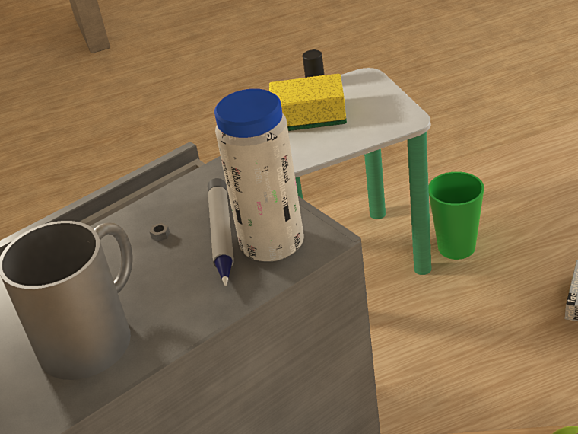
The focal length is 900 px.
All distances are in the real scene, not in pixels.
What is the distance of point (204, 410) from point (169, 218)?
19.9cm

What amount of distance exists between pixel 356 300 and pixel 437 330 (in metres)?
0.338

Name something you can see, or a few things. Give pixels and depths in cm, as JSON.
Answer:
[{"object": "sponge", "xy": [311, 101], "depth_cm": 109.9}, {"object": "nut", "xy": [160, 231], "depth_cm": 86.7}, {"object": "mug", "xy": [74, 307], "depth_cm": 68.7}, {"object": "marker", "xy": [220, 228], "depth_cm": 83.1}]

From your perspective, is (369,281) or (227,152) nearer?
(227,152)

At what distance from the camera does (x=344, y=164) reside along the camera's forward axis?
256.6cm

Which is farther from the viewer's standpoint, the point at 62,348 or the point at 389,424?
the point at 389,424

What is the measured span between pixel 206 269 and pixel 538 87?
2153mm

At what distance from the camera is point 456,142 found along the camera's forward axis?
258.0 centimetres

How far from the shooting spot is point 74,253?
748mm

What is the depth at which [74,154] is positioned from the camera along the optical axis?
2.787m

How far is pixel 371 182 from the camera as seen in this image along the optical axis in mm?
1311

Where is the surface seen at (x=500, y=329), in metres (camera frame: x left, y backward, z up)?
(-0.270, -1.150, -0.143)

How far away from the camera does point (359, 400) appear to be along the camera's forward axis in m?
0.937

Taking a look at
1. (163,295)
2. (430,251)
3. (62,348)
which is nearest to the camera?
(62,348)

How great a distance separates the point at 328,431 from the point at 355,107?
1.395 feet

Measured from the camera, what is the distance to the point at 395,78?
2895 millimetres

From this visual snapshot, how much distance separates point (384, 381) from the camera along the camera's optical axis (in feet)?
3.631

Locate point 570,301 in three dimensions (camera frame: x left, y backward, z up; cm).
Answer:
(-35.5, -113.4, -10.6)
